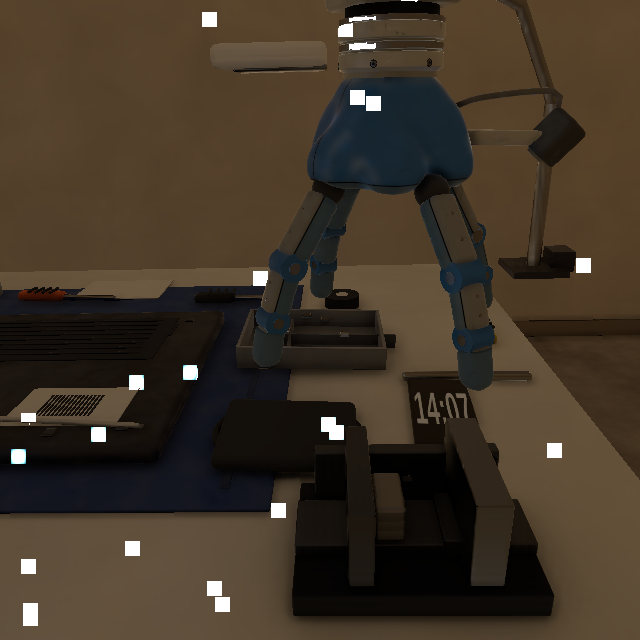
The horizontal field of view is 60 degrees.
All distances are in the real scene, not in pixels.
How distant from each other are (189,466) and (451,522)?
29.0cm

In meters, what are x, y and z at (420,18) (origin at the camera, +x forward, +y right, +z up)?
(0.286, 0.051, 0.154)

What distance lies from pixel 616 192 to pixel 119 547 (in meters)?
2.591

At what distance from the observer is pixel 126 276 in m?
1.294

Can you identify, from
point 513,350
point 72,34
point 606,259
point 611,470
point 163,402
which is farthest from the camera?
point 606,259

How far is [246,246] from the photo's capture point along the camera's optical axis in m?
2.603

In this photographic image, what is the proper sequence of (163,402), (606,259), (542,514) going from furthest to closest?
(606,259)
(163,402)
(542,514)

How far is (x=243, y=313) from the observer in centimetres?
104.1

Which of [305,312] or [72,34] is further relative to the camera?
[72,34]

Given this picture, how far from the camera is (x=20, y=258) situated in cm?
264.7

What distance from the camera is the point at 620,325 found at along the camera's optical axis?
269.6 cm

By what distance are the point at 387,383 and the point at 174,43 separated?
2060 mm

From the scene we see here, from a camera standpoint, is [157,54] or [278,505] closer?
[278,505]

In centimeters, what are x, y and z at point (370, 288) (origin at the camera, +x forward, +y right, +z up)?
(116.9, 10.6, 6.6)

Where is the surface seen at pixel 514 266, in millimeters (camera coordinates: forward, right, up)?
(1238, 431, 119)

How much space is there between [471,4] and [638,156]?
970mm

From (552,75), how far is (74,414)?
7.701ft

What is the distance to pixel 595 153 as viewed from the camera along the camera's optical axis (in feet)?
7.931

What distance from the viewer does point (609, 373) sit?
7.726 ft

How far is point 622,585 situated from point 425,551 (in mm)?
162

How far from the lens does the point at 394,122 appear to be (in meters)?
0.294

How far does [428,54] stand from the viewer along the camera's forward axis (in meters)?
0.295

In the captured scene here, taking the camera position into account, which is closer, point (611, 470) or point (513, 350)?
point (611, 470)
